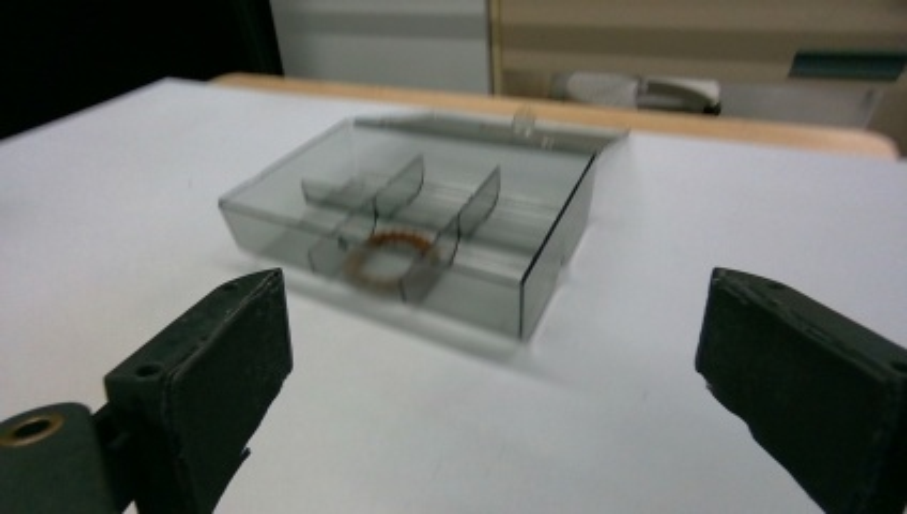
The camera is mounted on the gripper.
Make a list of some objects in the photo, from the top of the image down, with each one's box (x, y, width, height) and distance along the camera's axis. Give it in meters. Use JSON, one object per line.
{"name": "clear plastic compartment box", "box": [220, 116, 400, 222], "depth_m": 0.282}
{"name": "brown beaded bracelet", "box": [344, 231, 92, 60], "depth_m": 0.232}

